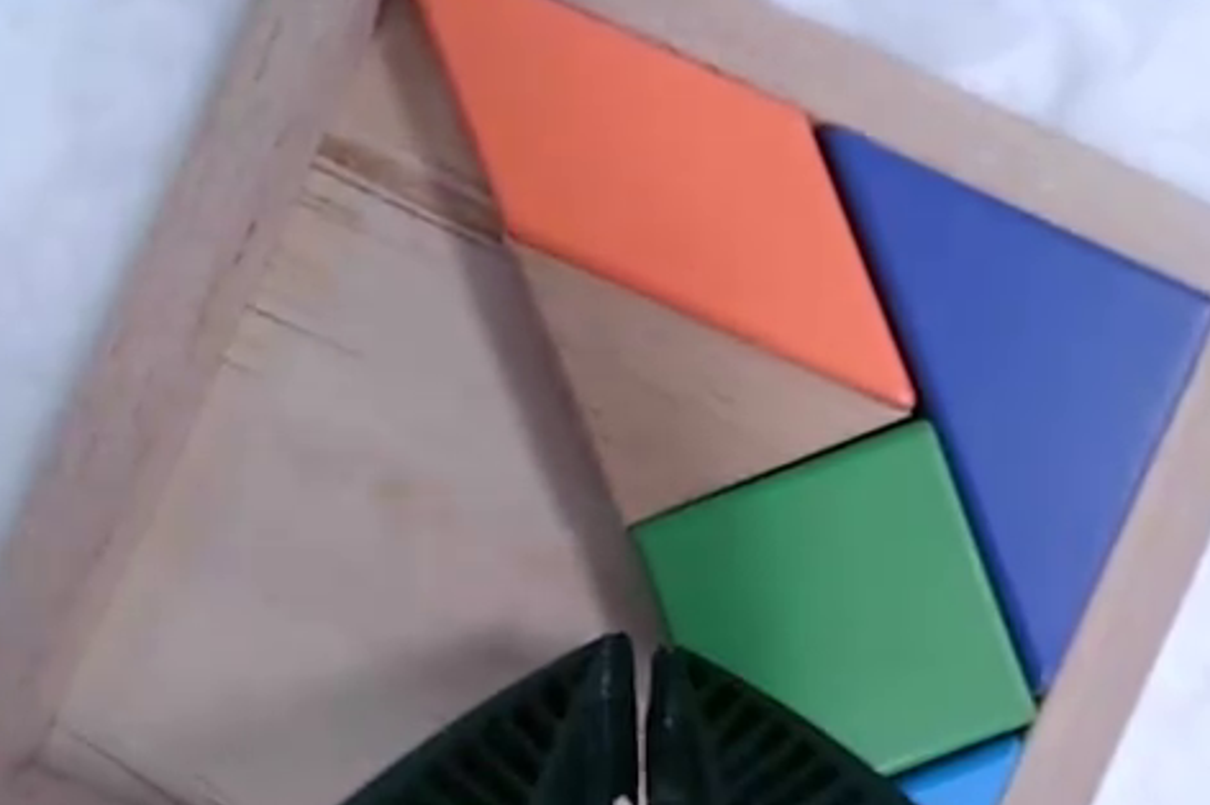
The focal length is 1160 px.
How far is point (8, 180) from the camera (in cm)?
13.4
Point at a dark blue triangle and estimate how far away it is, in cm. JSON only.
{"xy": [1036, 378], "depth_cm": 12.8}
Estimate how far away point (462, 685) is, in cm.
13.5
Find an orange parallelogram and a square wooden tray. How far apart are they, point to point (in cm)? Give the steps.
Orange parallelogram: pixel (647, 173), depth ≈ 12.7 cm
Square wooden tray: pixel (152, 406), depth ≈ 13.0 cm
Offset across the image ≈ 6.1 cm
Depth offset = 13.0 - 12.7 = 0.3 cm
Total distance = √(offset across the image² + depth offset²) = √(6.1² + 0.3²) = 6.1 cm
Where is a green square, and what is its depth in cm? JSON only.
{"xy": [842, 593], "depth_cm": 12.8}
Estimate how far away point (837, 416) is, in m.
0.128
